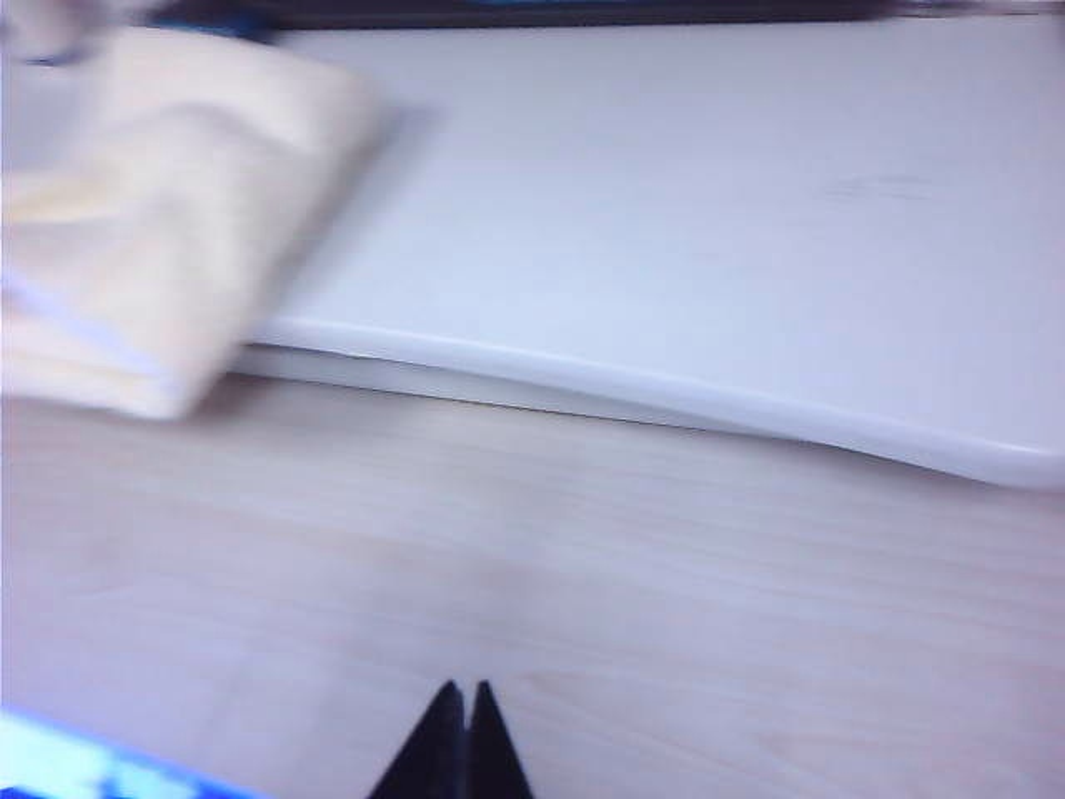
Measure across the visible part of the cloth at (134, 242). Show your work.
Actual size ≈ 19.8 cm
Edges: (33, 394), (265, 47)
Apparent size = √((265 - 33)² + (394 - 47)²) = 417 px
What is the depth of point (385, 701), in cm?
25.5
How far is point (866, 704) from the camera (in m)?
0.228
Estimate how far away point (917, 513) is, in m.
0.266
